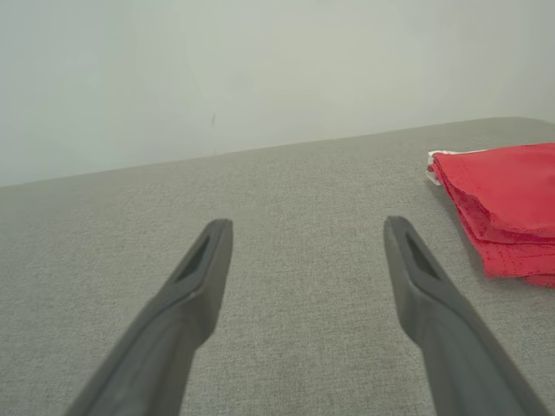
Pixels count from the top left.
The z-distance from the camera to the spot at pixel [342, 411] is 19.1cm.
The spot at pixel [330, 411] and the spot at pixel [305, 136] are 50.6cm apart.
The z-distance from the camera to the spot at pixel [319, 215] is 32.5cm.
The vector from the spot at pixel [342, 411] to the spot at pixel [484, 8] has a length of 58.6cm.
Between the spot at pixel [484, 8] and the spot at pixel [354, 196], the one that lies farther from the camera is the spot at pixel [484, 8].
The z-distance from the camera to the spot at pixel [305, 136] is 64.4cm.
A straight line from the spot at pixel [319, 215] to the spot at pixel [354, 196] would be 4.1cm long.
